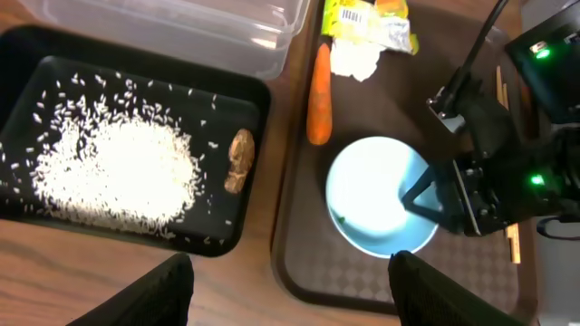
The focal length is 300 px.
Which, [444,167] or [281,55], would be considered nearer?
[444,167]

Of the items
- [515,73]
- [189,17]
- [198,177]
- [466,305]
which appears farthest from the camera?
[515,73]

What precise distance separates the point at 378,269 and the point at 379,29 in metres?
0.286

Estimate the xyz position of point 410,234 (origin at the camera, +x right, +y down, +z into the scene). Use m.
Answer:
(0.124, 0.074, 0.305)

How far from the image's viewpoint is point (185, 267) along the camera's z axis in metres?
0.090

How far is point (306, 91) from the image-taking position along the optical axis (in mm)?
359

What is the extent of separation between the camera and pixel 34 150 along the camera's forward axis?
0.297 meters

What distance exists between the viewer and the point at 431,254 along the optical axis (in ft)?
1.074

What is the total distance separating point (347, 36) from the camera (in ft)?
1.165

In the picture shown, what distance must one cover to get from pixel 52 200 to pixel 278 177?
0.740 feet

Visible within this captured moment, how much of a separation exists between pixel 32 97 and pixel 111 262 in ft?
0.655

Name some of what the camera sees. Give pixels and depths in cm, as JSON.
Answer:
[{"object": "carrot", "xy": [318, 95], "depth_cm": 33.0}, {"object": "black tray", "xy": [26, 54], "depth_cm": 31.8}, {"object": "wrapper", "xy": [372, 22], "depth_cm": 36.1}]

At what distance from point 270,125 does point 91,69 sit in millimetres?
212

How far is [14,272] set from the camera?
26.5cm

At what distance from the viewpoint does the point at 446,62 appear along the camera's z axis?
0.409 metres

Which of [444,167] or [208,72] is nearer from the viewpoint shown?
[444,167]

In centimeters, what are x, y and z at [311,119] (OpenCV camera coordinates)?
(2.1, -4.8, 32.6)

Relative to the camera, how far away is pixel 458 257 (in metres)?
0.331
